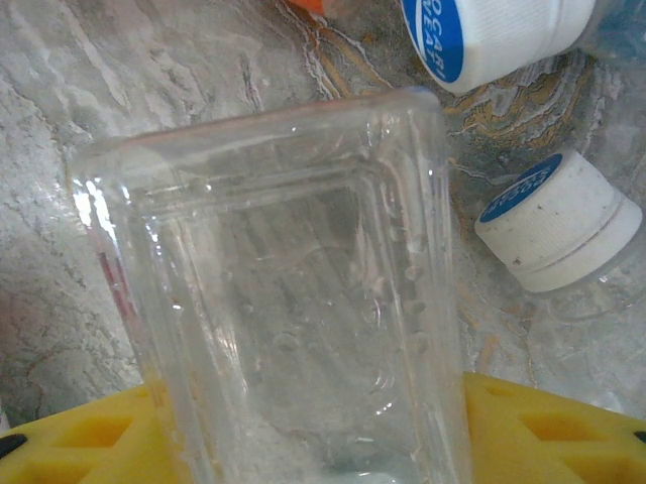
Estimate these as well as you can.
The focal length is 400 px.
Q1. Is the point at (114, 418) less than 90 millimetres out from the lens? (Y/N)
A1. Y

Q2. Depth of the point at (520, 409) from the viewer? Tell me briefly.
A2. It's about 71 millimetres away.

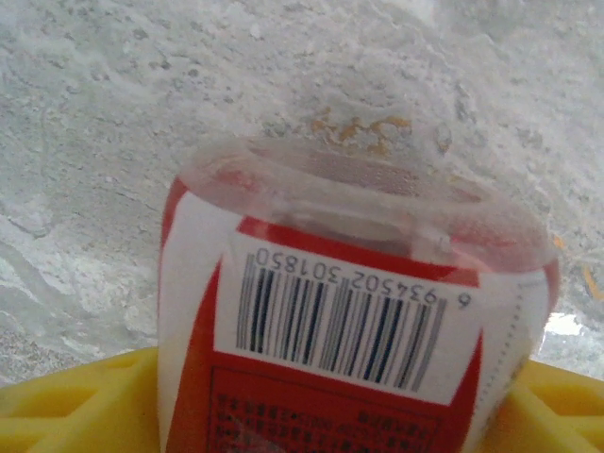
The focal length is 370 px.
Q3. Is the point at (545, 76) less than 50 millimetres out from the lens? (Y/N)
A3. N

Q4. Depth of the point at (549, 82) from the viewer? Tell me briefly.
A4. It's about 97 millimetres away.

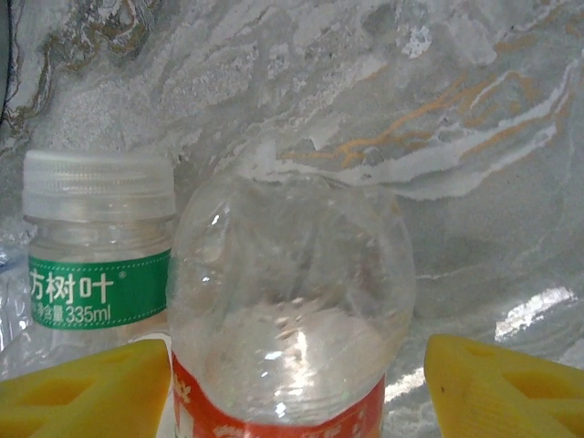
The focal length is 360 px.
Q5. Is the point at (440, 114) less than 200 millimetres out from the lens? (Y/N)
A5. Y

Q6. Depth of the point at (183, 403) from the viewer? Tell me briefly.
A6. It's about 84 millimetres away.

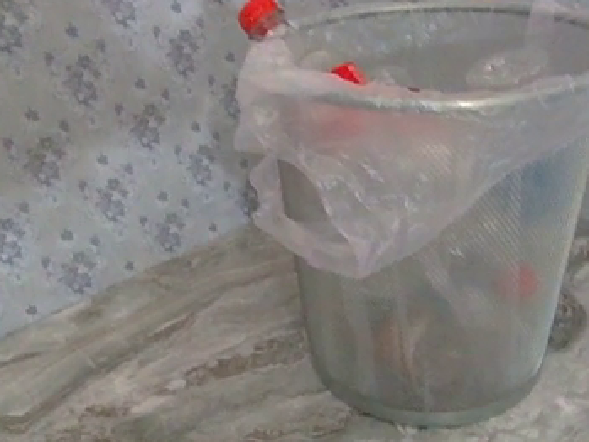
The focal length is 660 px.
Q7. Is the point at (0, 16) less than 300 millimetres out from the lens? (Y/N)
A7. N

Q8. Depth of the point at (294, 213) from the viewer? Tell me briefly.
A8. It's about 457 millimetres away.

